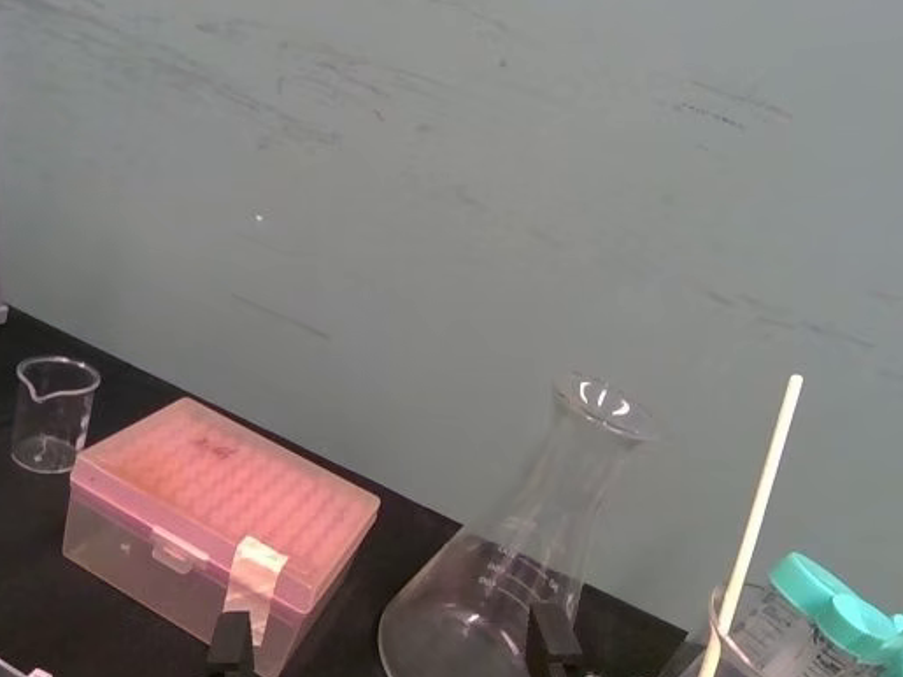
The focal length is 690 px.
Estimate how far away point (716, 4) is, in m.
0.514
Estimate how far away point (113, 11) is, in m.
0.670
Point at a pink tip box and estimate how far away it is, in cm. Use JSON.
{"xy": [186, 490], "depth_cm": 29.5}
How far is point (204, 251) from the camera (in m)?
0.721
